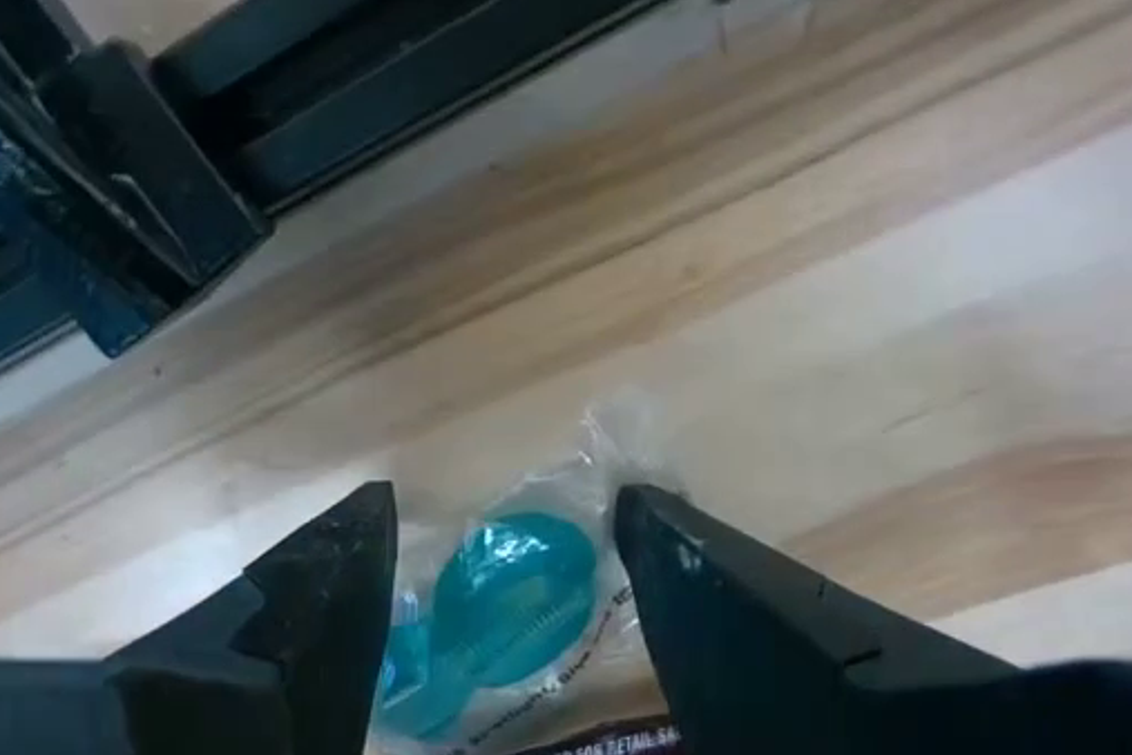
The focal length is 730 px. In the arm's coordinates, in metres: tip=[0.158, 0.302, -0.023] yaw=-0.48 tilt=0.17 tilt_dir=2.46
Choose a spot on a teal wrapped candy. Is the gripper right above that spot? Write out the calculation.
Teal wrapped candy: at (494, 608)
Spot straight below the gripper: (525, 521)
Gap right in the image ~ -0.003 m
Gap up in the image ~ -0.006 m
Image right, in the arm's axes = (cos(yaw), sin(yaw)) = (cos(-0.48), sin(-0.48)) = (0.887, -0.462)
Image up, in the arm's axes = (-sin(yaw), cos(yaw)) = (0.462, 0.887)
Move = gap right * image right + gap up * image up = -0.003 * (0.887, -0.462) + (-0.006) * (0.462, 0.887) = (-0.005, -0.004) m
New position = tip + move = (0.158, 0.302) + (-0.005, -0.004) = (0.153, 0.298) m
Length of the move = sqrt((-0.005)**2 + (-0.004)**2) = 0.006 m
Lined up (within 0.02 m)? 0.006 < 0.02, so yes
